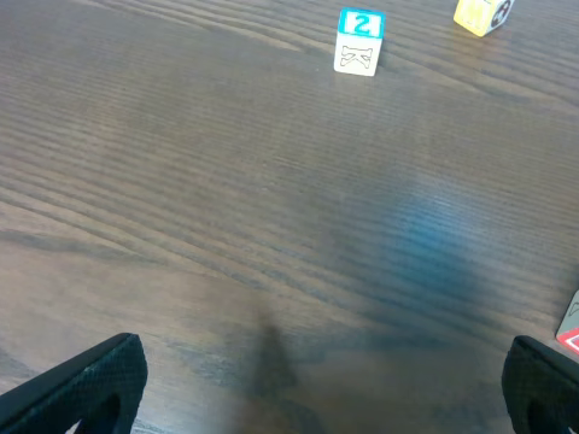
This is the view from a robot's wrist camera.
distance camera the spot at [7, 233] 0.213m.
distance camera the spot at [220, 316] 0.189m.
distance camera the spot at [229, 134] 0.246m.
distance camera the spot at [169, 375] 0.177m.
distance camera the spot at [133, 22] 0.303m.
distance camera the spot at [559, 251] 0.203m.
